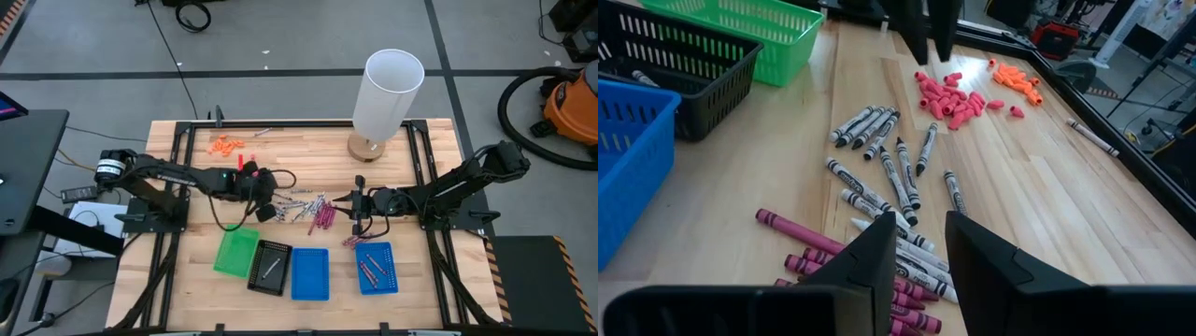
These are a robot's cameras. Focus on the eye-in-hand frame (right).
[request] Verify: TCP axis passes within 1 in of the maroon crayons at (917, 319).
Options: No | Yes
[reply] No
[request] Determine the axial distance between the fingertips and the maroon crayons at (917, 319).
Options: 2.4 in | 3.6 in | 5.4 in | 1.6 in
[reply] 1.6 in
